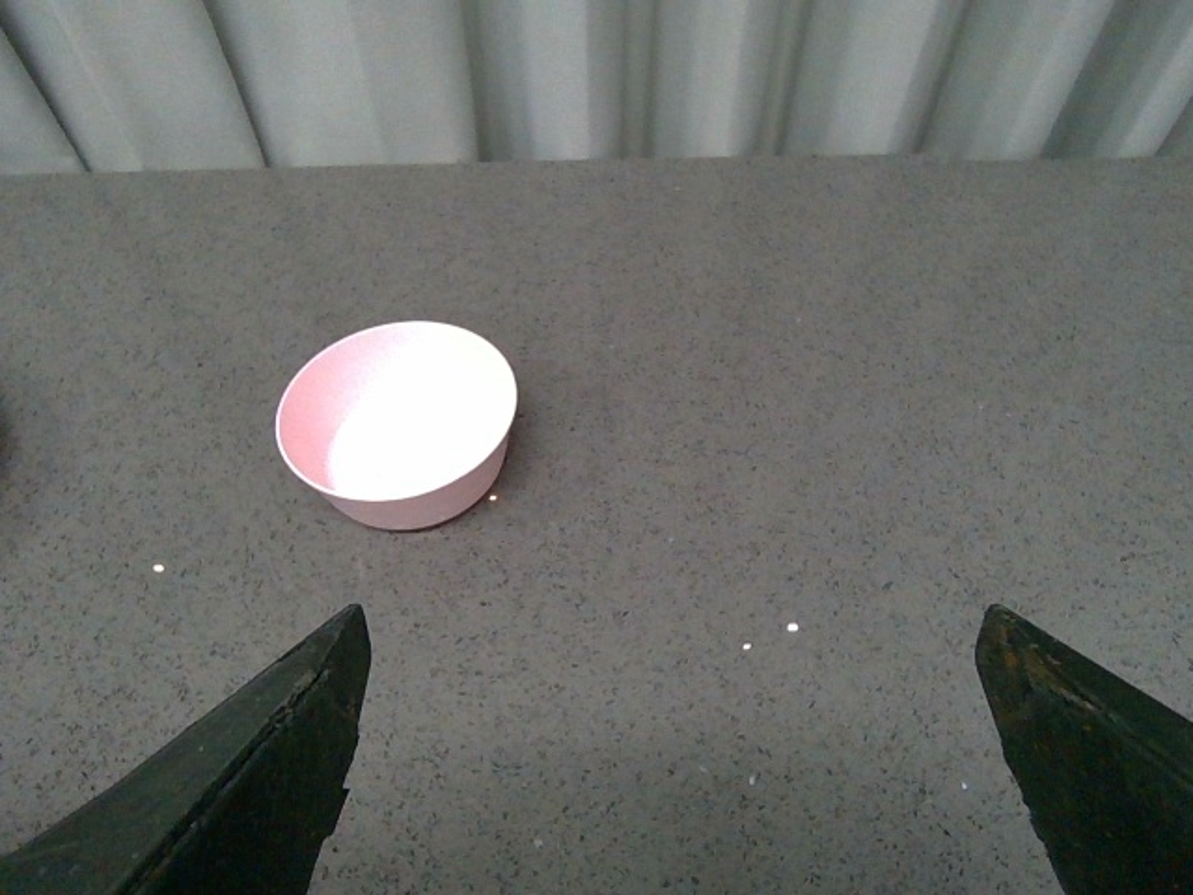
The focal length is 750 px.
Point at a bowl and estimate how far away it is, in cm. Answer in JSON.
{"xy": [396, 420], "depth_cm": 42.7}
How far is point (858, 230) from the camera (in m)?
0.55
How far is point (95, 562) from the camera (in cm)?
36.8
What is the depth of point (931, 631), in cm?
34.5
